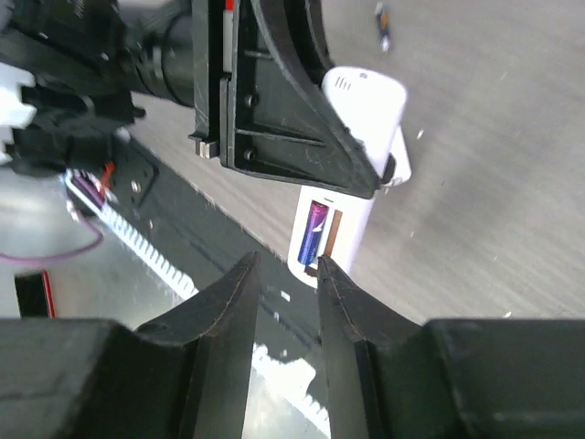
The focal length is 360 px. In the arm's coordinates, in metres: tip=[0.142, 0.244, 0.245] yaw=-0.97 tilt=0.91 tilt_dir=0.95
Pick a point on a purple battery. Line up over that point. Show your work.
Purple battery: pixel (317, 212)
Where the gripper would land: (339, 244)
Gap right in the picture ≈ -0.011 m
Gap up in the picture ≈ 0.020 m
Picture right, in the arm's axes = (cos(yaw), sin(yaw)) = (cos(-0.97), sin(-0.97)) = (0.565, -0.825)
Picture up, in the arm's axes = (-sin(yaw), cos(yaw)) = (0.825, 0.565)
Move = gap right × picture right + gap up × picture up = -0.011 × (0.565, -0.825) + 0.020 × (0.825, 0.565) = (0.010, 0.020) m
Goal = tip + move = (0.142, 0.244) + (0.010, 0.020) = (0.152, 0.264) m
Length of the move = √(0.010² + 0.020²) = 0.022 m
Lined up before moving (within 0.02 m)? 0.022 ≥ 0.02, so no
